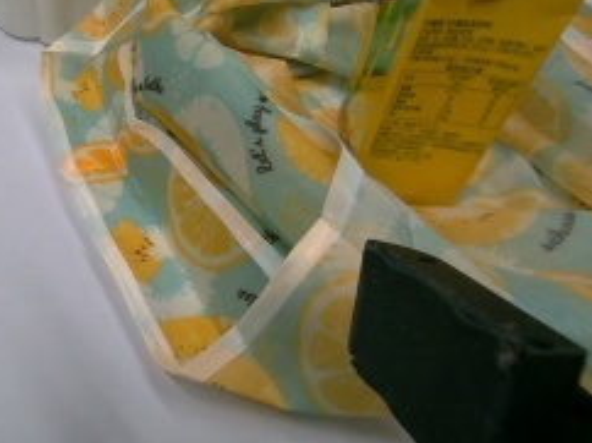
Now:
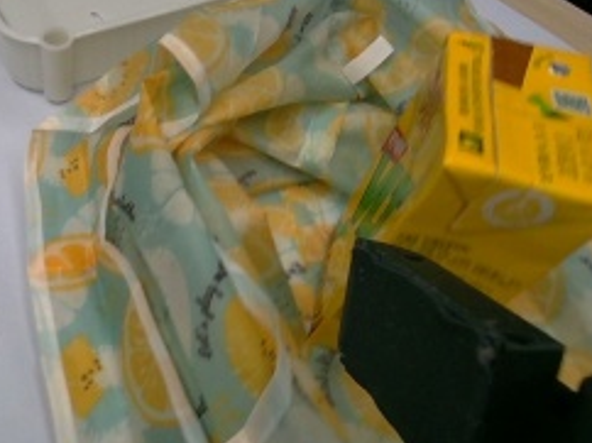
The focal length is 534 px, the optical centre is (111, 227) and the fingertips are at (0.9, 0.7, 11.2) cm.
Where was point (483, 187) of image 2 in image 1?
out of view
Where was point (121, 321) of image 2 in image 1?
[163, 198]
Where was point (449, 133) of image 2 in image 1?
out of view
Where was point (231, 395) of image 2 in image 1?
[300, 195]
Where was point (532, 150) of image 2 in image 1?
out of view
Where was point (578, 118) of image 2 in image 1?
out of view
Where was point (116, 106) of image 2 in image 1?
[117, 24]
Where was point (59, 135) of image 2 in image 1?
[66, 61]
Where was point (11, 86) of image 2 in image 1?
[6, 40]
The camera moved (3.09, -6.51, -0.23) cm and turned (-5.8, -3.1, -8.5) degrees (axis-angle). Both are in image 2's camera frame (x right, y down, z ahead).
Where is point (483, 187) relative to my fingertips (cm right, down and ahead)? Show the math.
Same point in image 1: out of view, so can't triangulate
Depth: about 13.0 cm
Right of the camera = (x - centre x) * depth / focal length = (483 - 111) * 13.0 / 534 = 9.1 cm
Down from the camera = (y - centre y) * depth / focal length = (187 - 227) * 13.0 / 534 = -1.0 cm
Offset = (right, down, depth) - fingertips = (9.1, -1.0, 13.0) - (0.9, 0.7, 11.2) = (8.2, -1.7, 1.8) cm
Between the fingers? no
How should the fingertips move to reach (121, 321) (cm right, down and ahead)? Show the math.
Same point in image 1: (163, 198)
Lens distortion: small
Without the rotation = (163, 198) rotated by (5.8, 3.1, 8.5) degrees = (201, 153)
Disparity in y = 153 - 321 = -168 px
Pixels from centre = 153 - 227 = -74 px
Depth = (focal length * move down - pixels from centre * move ahead) / disparity = (534 * (-6.51) - (-74) * (-0.23)) / (-168) = (-3476.34 - 17.02) / (-168) = -3493.36 / (-168) = 20.8 cm
Right of the camera = (x - centre x) * depth / focal length = (121 - 111) * 20.8 / 534 = 0.4 cm
Down from the camera = (y - centre y) * depth / focal length = (321 - 227) * 20.8 / 534 = 3.7 cm
Offset = (right, down, depth) - fingertips = (0.4, 3.7, 20.8) - (0.9, 0.7, 11.2) = (-0.5, 3.0, 9.6) cm
Between the fingers? no
